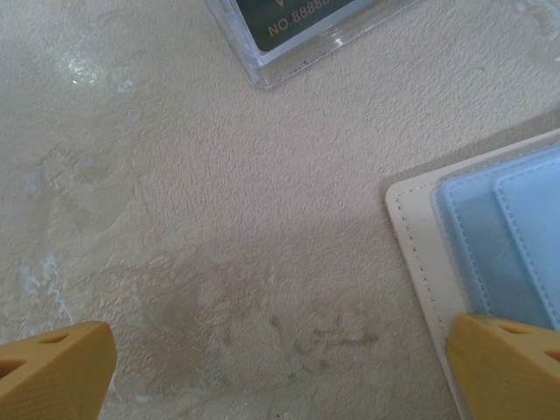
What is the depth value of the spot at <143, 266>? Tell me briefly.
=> The estimated depth of the spot at <143, 266> from the camera is 4.2 inches.
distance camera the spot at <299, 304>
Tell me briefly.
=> The estimated depth of the spot at <299, 304> from the camera is 3.9 inches.
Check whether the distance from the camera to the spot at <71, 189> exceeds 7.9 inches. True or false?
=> False.
